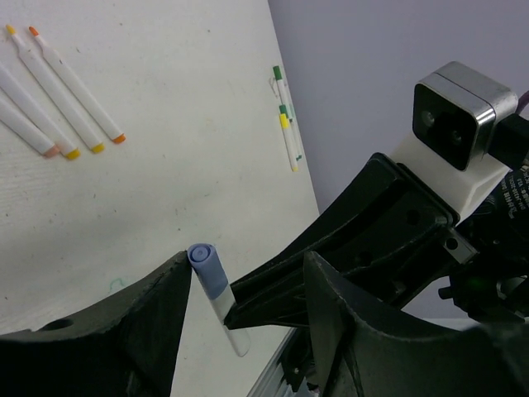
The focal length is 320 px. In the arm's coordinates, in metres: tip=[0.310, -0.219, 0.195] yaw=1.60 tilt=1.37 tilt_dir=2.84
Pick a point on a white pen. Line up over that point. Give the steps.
White pen: at (50, 54)
Spot straight below the gripper: (43, 278)
Error right in the picture ≈ -0.038 m (measured parallel to the ground, though from here the point appears right of the landing spot)
Error up in the picture ≈ 0.179 m
Picture right, in the arm's axes = (cos(yaw), sin(yaw)) = (cos(1.60), sin(1.60)) = (-0.029, 1.000)
Picture up, in the arm's axes = (-sin(yaw), cos(yaw)) = (-1.000, -0.029)
Move = error right × picture right + error up × picture up = -0.038 × (-0.029, 1.000) + 0.179 × (-1.000, -0.029) = (-0.178, -0.043) m
Goal = tip + move = (0.310, -0.219) + (-0.178, -0.043) = (0.132, -0.262) m
Distance to move = √((-0.178)² + (-0.043)²) = 0.183 m
Lined up to begin with (within 0.02 m)? 0.183 ≥ 0.02, so no
